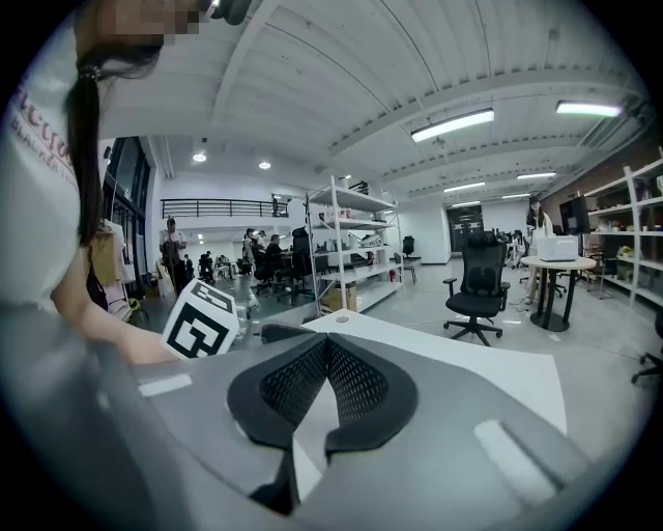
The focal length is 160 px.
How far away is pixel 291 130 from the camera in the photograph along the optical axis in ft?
4.714

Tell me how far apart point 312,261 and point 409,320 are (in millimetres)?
1252

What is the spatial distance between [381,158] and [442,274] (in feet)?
8.932

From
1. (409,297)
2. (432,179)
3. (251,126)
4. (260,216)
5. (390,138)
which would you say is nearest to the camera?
(251,126)

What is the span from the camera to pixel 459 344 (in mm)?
257

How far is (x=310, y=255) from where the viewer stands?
1844mm

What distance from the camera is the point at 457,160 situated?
1852 mm

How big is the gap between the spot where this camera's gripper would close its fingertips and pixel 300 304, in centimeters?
171.7

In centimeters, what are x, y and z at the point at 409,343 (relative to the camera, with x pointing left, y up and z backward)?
(-17.2, -18.3, -30.5)

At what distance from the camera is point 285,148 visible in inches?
64.89

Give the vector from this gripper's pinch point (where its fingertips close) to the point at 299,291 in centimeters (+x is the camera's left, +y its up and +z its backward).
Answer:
(40.7, -33.0, -184.6)

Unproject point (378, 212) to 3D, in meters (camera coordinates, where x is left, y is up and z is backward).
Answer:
(-0.811, 0.875, -2.613)

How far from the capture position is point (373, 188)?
2713mm

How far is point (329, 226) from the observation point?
164.3 cm

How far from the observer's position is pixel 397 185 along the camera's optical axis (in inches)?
133.90

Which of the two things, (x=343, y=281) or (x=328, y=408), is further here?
(x=343, y=281)

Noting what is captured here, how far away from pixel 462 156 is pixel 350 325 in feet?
10.057

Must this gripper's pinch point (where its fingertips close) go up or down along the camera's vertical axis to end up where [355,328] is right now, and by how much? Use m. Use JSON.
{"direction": "down", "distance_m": 0.132}

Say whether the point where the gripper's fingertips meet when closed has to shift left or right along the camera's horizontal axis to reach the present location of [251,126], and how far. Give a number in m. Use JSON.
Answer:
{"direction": "left", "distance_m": 0.829}

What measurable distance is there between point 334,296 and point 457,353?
4.507ft

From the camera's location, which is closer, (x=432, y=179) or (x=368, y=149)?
(x=368, y=149)

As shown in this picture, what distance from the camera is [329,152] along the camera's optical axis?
6.275 feet

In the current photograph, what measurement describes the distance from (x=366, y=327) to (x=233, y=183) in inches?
255.46

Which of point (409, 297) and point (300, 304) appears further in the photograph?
point (409, 297)

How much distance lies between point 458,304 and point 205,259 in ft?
18.093

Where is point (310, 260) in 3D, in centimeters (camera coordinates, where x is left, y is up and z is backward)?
(26.6, 1.4, -186.5)

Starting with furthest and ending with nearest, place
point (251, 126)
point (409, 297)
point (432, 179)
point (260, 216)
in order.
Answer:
point (260, 216), point (432, 179), point (409, 297), point (251, 126)
